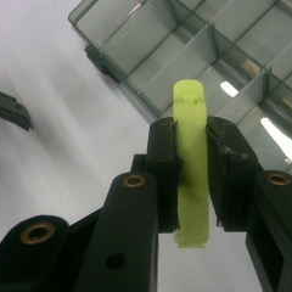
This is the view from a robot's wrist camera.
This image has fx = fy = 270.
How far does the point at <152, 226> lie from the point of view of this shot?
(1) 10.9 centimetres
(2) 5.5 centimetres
(2) 5.5 centimetres
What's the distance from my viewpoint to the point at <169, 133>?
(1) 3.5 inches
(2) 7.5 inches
(1) 3.5 inches
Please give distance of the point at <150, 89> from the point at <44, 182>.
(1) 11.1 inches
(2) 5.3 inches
(2) 5.3 inches
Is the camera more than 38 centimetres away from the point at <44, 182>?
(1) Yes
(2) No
(2) No
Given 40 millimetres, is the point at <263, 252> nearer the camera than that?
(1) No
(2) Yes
(1) No
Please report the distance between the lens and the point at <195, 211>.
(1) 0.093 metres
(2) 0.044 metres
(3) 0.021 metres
(1) 0.093 metres
